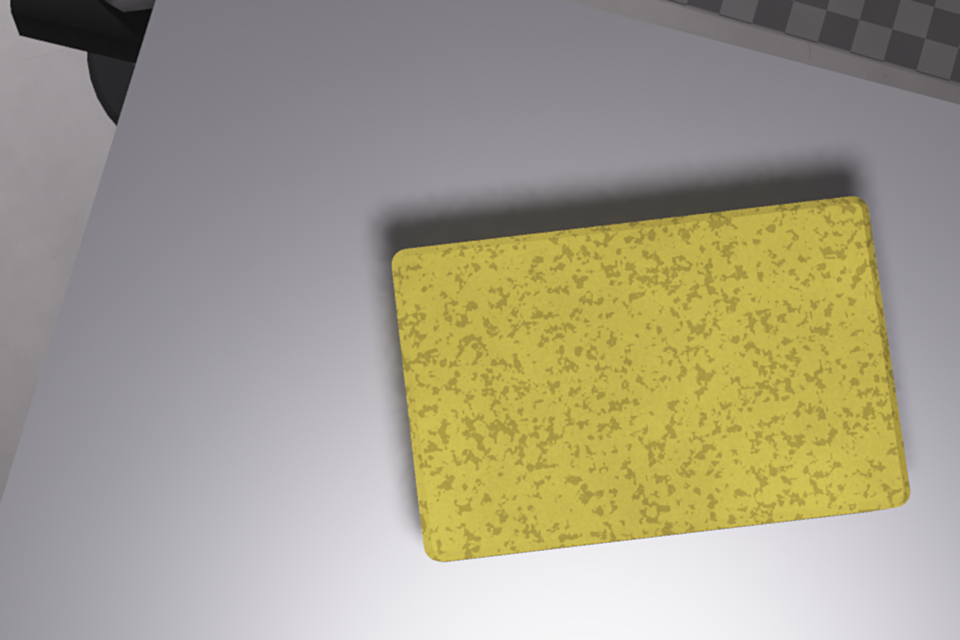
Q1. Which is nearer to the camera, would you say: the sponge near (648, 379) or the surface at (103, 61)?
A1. sponge near (648, 379)

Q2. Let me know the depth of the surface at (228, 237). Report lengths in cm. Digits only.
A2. 46.0

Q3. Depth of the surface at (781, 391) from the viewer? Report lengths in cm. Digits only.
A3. 41.8

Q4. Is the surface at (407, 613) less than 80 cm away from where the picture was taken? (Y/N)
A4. Y

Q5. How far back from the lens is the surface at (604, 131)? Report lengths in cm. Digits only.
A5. 46.2

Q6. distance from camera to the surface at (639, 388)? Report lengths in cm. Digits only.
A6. 41.9

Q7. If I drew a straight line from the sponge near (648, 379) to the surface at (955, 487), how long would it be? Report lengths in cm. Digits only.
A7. 8.7

